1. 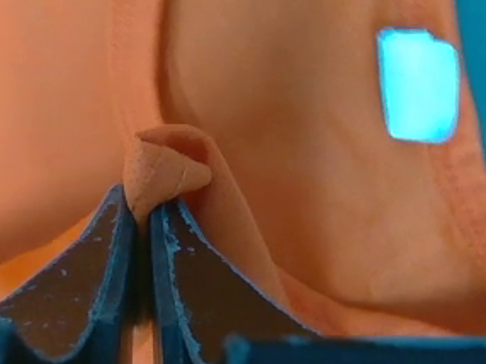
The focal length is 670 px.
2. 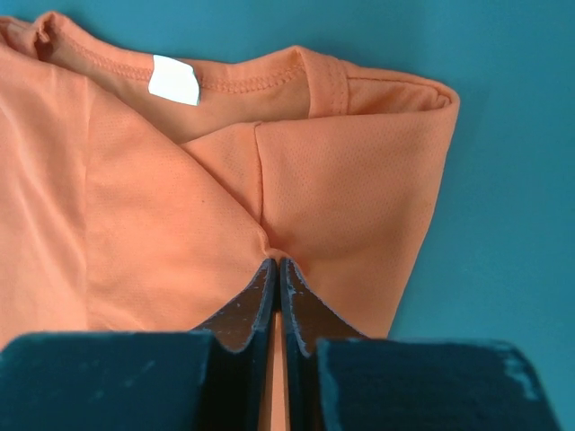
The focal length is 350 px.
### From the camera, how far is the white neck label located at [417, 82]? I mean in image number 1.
about 16.1 centimeters

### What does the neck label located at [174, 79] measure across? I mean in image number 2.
about 1.7 centimeters

